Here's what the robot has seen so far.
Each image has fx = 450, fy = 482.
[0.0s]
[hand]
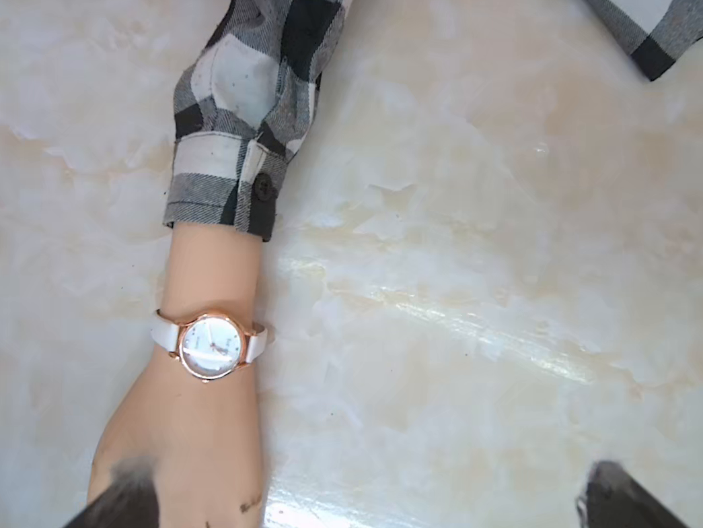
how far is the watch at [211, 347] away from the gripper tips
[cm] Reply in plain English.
Right now, the watch at [211, 347] is 14.6 cm from the gripper tips.
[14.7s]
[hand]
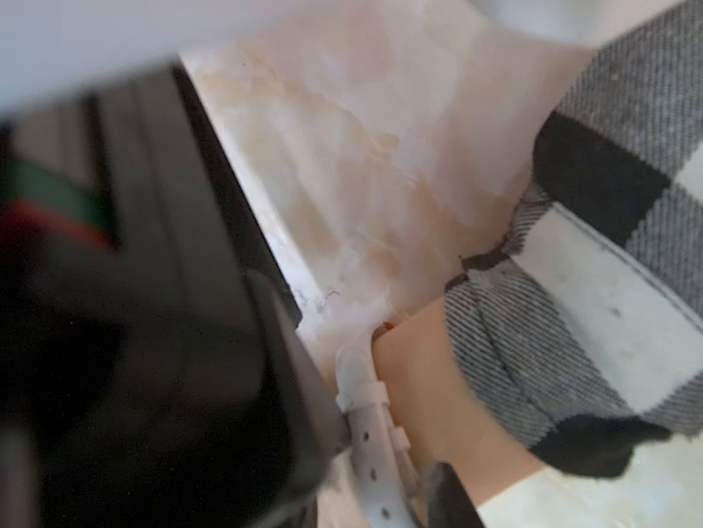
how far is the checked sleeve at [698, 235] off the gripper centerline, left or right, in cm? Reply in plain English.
The TCP must translate sideways to align with the checked sleeve at [698, 235], by 6.1 cm right.
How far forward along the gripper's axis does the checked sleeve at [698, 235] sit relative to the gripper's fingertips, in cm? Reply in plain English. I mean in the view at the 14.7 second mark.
Along the gripper's pointing direction, the checked sleeve at [698, 235] lies ahead of the fingertips by 1.2 cm.
